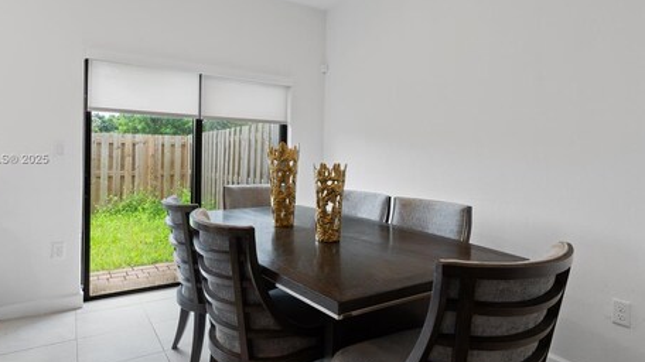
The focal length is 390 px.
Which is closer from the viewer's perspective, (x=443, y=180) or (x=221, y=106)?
(x=443, y=180)

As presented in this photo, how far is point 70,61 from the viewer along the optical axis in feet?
9.34

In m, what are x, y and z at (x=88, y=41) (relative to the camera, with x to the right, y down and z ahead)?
(-1.77, -1.05, 2.89)

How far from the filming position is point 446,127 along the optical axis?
2897mm

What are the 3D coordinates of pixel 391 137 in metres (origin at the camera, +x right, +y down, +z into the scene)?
(0.59, -0.38, 3.37)

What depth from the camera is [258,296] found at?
1.46m

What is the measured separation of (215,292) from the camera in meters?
1.55

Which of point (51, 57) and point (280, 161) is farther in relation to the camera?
point (51, 57)

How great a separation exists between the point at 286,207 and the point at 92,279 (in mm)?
2150

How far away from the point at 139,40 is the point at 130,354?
90.4 inches

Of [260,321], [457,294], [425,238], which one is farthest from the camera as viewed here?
[425,238]

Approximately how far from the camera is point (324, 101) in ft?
13.6

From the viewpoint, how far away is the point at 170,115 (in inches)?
131

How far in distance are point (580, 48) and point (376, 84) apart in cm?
167

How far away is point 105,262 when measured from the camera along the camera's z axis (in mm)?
3326

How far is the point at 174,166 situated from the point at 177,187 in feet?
0.63

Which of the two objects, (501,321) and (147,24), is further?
(147,24)

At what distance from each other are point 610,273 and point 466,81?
1443mm

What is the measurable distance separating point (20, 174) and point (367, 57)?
9.53ft

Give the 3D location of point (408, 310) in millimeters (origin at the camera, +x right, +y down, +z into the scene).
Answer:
(373, 561, 1749)

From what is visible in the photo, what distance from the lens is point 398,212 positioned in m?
2.48

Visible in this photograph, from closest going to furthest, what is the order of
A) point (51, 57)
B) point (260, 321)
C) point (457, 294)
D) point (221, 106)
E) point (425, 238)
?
point (457, 294), point (260, 321), point (425, 238), point (51, 57), point (221, 106)

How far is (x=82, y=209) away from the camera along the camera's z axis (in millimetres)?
3032
